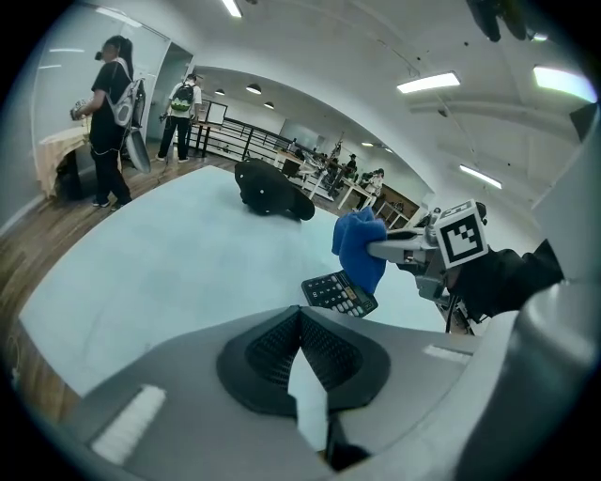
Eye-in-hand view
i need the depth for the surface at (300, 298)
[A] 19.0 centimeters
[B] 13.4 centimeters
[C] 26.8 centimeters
[C] 26.8 centimeters
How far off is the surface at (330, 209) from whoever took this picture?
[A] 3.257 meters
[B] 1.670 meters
[A] 3.257 meters
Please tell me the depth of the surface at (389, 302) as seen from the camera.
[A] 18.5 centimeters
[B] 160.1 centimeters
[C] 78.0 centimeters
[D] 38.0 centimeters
[D] 38.0 centimeters
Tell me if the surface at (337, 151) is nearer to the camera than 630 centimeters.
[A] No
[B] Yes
[B] Yes
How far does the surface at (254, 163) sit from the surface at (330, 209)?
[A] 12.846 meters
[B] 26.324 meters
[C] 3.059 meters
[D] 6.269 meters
[C] 3.059 meters
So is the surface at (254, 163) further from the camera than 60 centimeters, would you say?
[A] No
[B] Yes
[A] No
